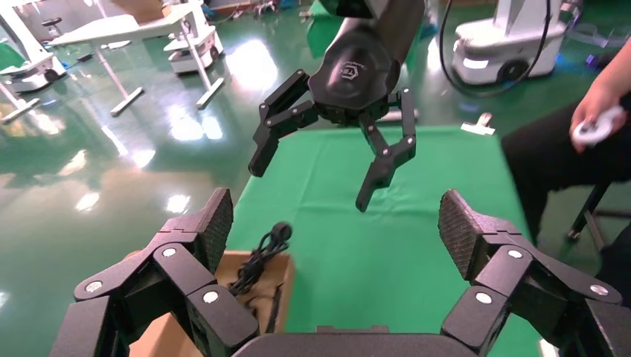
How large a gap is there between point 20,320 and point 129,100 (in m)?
2.065

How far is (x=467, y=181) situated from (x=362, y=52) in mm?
498

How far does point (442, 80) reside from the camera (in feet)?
7.392

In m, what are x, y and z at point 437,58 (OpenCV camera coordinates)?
(0.938, -0.964, 2.501)

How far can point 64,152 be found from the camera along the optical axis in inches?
98.48

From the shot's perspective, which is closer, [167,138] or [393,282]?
[393,282]

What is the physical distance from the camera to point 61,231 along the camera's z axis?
6.061 ft

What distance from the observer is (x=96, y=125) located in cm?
274.3

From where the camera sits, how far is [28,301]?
1530 mm

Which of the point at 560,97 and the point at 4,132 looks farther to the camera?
the point at 4,132

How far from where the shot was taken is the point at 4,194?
87.62 inches

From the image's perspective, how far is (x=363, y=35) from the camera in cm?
26.4

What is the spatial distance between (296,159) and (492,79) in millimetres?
1851

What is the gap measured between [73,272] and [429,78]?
2456mm

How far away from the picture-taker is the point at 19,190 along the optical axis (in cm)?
222.6

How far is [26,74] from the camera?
11.291ft

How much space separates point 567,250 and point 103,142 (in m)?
2.981

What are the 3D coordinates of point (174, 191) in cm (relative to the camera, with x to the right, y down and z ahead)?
(-84.3, 5.4, 192.0)

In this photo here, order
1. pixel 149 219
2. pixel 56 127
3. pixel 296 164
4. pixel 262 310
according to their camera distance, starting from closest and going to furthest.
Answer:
pixel 262 310 → pixel 296 164 → pixel 149 219 → pixel 56 127

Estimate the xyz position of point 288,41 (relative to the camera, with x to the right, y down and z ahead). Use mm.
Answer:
(-295, -1486, 3395)

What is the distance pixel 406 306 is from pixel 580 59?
2.501 meters

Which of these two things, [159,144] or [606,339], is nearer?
[606,339]

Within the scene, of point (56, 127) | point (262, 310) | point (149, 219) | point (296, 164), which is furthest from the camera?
point (56, 127)
